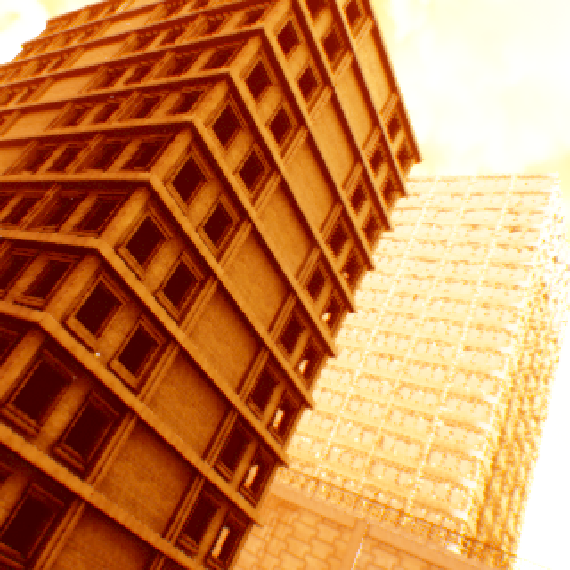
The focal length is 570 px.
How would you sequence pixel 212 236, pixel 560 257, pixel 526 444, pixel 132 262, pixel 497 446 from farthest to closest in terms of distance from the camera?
1. pixel 560 257
2. pixel 526 444
3. pixel 497 446
4. pixel 212 236
5. pixel 132 262

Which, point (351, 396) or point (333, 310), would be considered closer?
point (333, 310)

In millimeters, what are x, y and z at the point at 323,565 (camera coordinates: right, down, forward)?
(2702, 22378, 49111)

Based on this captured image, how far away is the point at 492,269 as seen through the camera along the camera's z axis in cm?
7259

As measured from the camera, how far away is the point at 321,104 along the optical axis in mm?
27307

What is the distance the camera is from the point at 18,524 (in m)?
18.3

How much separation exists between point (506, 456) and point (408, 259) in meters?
25.6

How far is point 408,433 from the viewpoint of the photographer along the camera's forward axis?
63.4 meters

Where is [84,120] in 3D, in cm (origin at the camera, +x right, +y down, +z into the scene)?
(-947, -783, 2532)

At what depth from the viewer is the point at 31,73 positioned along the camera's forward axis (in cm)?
3439

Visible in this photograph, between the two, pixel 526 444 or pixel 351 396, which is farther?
pixel 526 444

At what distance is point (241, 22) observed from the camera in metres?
25.1

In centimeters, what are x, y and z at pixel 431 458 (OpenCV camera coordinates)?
(1415, 1694, 6125)

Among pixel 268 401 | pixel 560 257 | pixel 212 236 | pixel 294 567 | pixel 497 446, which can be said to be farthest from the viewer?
pixel 560 257

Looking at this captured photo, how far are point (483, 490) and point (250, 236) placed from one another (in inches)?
1914

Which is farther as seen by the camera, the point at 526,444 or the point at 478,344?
the point at 526,444

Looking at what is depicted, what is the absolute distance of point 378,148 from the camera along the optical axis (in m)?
33.4

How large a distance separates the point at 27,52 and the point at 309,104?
82.2 feet

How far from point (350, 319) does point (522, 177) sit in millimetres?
30080

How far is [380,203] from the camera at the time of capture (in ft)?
110

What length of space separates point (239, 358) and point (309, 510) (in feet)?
106

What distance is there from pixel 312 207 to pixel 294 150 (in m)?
3.42

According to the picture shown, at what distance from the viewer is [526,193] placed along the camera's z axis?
77.9m
